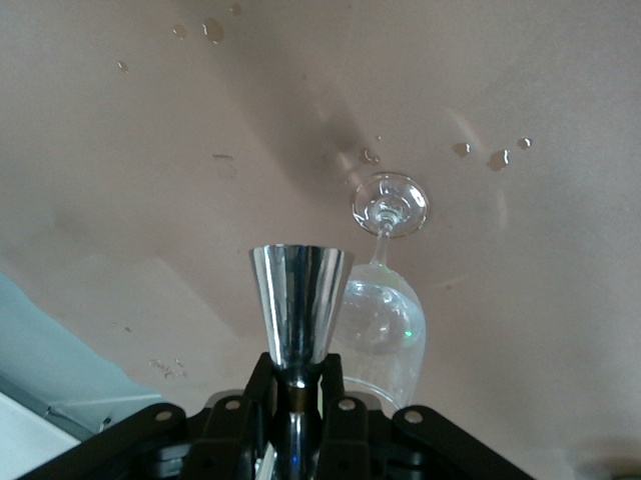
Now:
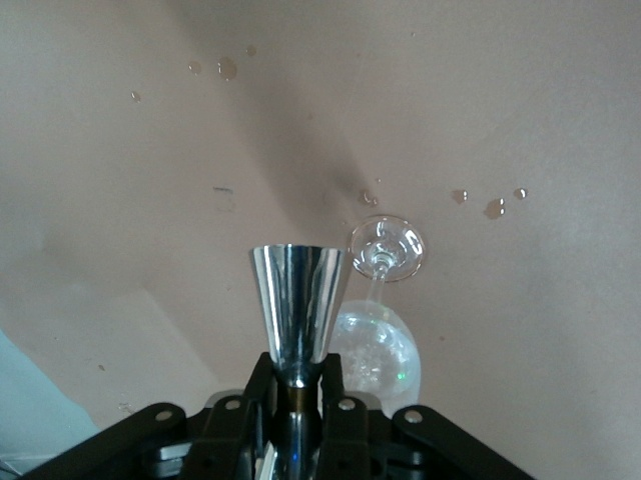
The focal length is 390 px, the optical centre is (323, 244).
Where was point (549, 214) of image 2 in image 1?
[554, 162]
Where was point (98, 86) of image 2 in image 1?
[83, 58]
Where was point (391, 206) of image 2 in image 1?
[392, 163]
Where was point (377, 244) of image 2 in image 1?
[380, 202]
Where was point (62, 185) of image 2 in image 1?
[63, 161]
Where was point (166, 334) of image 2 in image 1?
[184, 297]
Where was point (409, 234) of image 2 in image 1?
[412, 190]
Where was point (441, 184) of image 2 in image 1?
[442, 138]
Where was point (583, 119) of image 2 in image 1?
[592, 61]
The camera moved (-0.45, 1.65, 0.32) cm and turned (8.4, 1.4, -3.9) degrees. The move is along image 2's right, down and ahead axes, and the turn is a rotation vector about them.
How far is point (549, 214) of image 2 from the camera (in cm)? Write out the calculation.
In image 1: (554, 162)
Lens distortion: small
Corrected for the turn = (554, 162) rotated by (-8.4, -1.4, 3.9) degrees = (541, 236)
Shift in y = 236 - 214 = 22 px
Pixels from centre = 236 - 244 = -8 px
Depth = (focal length × move down - pixels from centre × move ahead) / shift = (390 × 1.65 - (-8) × 0.32) / 22 = (643.5 - (-2.56)) / 22 = 646.06 / 22 = 29.4 cm
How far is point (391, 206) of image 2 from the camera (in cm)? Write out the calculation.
In image 1: (392, 163)
Lens distortion: small
Corrected for the turn = (392, 163) rotated by (-8.4, -1.4, 3.9) degrees = (384, 226)
Shift in y = 226 - 206 = 20 px
Pixels from centre = 226 - 244 = -18 px
Depth = (focal length × move down - pixels from centre × move ahead) / shift = (390 × 1.65 - (-18) × 0.32) / 20 = (643.5 - (-5.76)) / 20 = 649.26 / 20 = 32.5 cm
